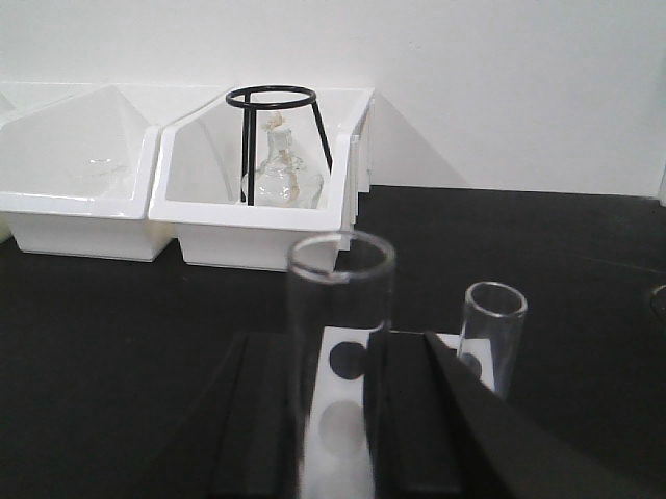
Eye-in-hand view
**How far is pixel x=284, y=324 away from pixel x=377, y=375 in m?**
0.286

**Next, the distance between pixel x=613, y=356 and pixel x=599, y=221. Measure in m.**
0.212

**Which of pixel x=385, y=59 and pixel x=431, y=460 is at the front, depth-wise?**
pixel x=431, y=460

**whats closer to the camera pixel x=284, y=324 or pixel x=142, y=423**
pixel x=142, y=423

